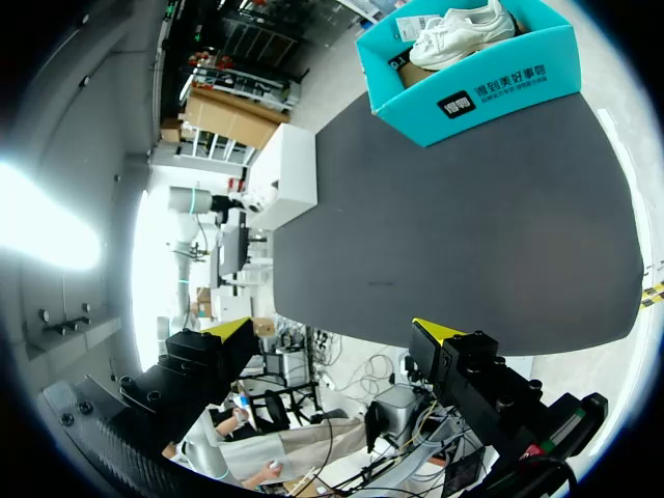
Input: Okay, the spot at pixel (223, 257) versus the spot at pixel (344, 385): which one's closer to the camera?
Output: The spot at pixel (344, 385)
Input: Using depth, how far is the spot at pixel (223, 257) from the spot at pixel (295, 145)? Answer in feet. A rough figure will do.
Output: About 6 feet
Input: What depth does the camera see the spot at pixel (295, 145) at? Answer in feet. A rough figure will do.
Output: About 2 feet
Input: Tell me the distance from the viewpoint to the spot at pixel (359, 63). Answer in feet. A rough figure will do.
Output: About 6 feet
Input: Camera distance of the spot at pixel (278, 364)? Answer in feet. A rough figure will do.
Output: About 6 feet
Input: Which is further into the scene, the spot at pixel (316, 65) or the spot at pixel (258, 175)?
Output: The spot at pixel (316, 65)
